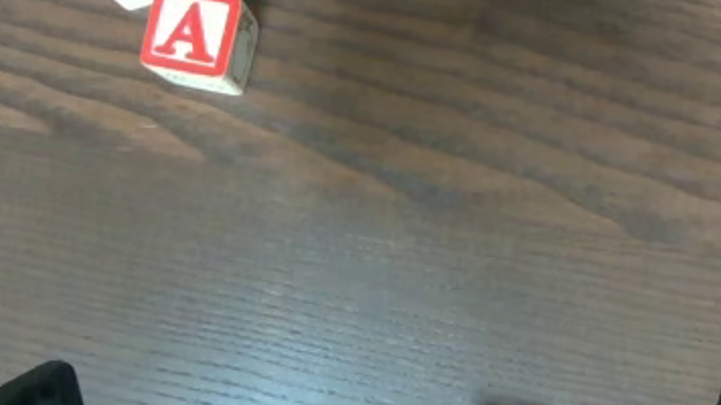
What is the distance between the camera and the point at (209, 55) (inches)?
8.8
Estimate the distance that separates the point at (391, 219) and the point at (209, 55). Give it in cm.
8.8
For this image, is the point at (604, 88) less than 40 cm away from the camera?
yes
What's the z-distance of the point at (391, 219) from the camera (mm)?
249
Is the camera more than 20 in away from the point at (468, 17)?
no
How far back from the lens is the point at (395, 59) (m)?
0.251
